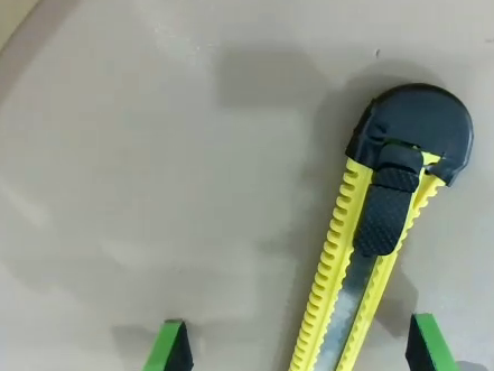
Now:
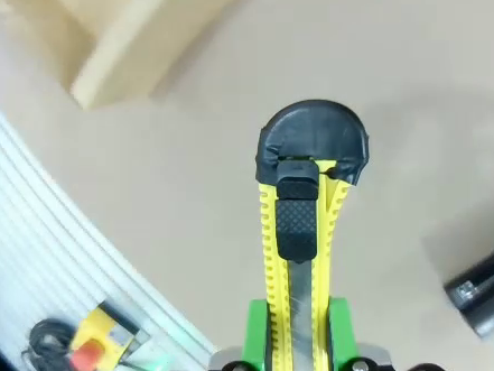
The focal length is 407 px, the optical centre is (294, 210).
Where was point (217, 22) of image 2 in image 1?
[19, 43]
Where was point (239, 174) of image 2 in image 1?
[88, 345]
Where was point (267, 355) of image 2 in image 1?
on the gripper
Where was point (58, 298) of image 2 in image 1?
out of view
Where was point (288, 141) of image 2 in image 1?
moved
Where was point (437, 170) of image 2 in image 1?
[453, 337]
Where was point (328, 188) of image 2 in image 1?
moved
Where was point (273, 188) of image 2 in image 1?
moved
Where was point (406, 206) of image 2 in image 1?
out of view
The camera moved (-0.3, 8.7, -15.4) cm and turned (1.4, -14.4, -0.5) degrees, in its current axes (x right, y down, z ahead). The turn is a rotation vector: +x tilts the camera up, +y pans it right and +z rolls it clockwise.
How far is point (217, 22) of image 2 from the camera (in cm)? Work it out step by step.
In image 1: (19, 43)
Lens distortion: too large to triangulate
Estimated depth ≈ 27.6 cm
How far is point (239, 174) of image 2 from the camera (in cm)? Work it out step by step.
In image 1: (88, 345)
Lens distortion: too large to triangulate
Estimated depth ≈ 31.6 cm
